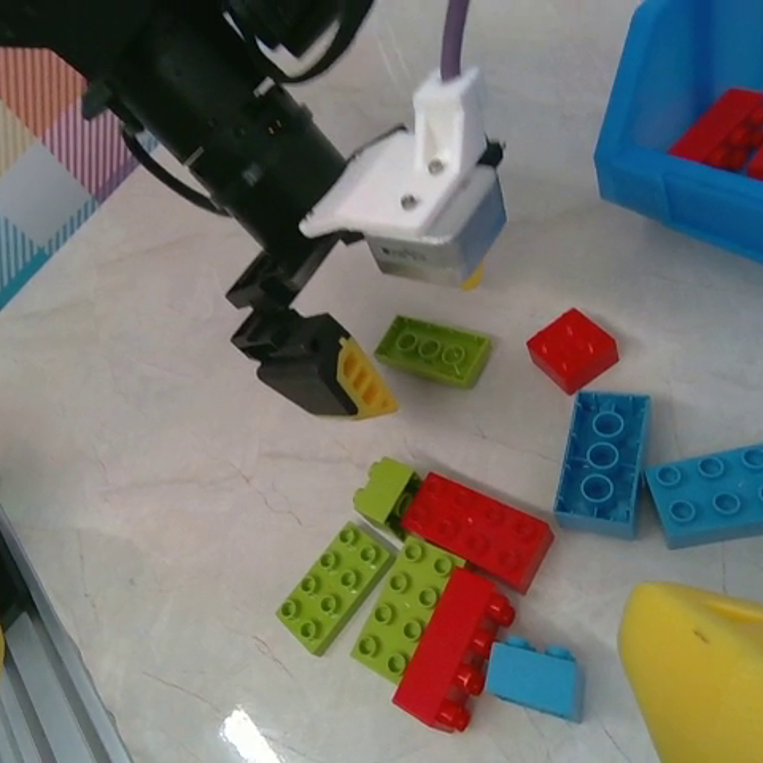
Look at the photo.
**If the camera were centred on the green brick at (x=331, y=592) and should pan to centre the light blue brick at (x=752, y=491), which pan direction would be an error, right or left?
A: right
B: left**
B

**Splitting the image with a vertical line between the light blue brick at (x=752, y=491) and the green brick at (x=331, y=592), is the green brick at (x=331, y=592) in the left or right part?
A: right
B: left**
B

